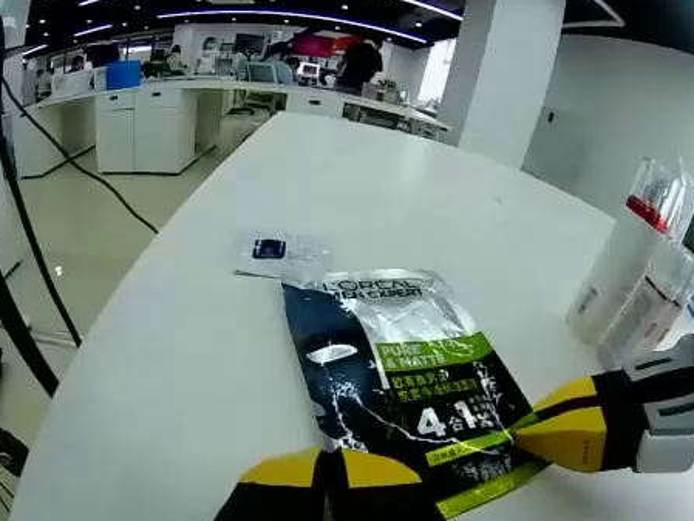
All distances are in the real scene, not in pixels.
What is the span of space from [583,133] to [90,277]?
383.8 centimetres

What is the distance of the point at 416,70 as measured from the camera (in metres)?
4.776

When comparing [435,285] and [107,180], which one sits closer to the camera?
[435,285]

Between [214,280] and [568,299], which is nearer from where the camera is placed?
[214,280]

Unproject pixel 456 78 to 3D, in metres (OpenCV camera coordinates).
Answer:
(0.971, -1.619, 2.436)

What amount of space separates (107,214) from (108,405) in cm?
203.4

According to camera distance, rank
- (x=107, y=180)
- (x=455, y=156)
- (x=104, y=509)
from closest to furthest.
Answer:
(x=104, y=509) < (x=455, y=156) < (x=107, y=180)

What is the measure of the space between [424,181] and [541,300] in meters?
0.279

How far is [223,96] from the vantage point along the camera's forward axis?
268.2cm

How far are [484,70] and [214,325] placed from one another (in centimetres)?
273.9

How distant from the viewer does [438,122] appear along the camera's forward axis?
235.2cm

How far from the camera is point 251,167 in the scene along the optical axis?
0.377 meters

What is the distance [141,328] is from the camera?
14.1cm

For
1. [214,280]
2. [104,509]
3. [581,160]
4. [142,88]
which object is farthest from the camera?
[581,160]

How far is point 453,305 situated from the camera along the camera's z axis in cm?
19.8

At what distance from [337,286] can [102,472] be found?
0.522 ft

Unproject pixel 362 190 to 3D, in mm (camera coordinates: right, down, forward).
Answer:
(18, -81, 374)

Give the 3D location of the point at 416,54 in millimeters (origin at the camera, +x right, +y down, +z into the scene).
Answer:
(1219, -3524, 4682)

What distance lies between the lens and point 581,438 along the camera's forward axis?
0.097m

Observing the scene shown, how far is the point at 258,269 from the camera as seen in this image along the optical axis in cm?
20.5

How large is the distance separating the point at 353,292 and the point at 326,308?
0.074 ft

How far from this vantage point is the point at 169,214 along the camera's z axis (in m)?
1.683

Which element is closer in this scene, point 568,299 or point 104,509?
point 104,509
